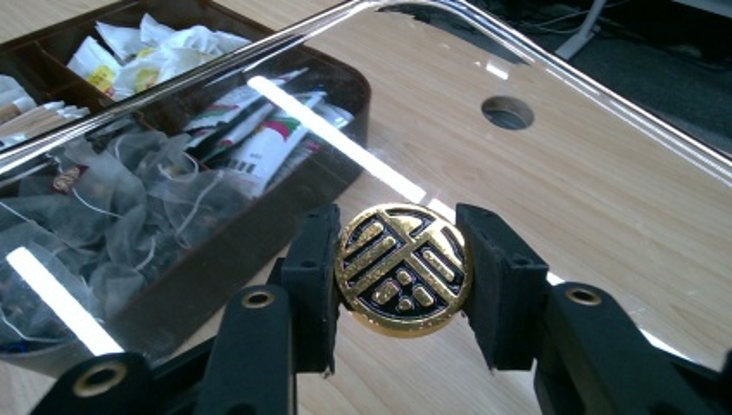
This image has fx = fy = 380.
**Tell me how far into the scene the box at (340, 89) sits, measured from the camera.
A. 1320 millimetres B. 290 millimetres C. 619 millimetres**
B.

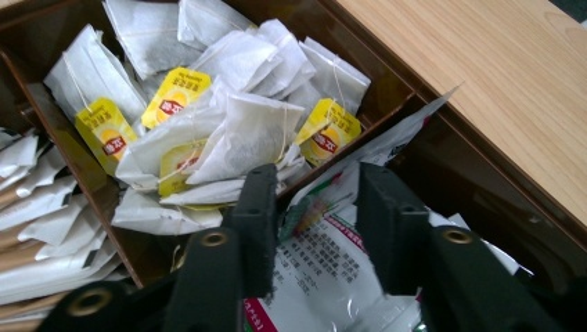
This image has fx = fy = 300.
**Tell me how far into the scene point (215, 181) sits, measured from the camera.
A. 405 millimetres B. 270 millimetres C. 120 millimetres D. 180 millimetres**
C.

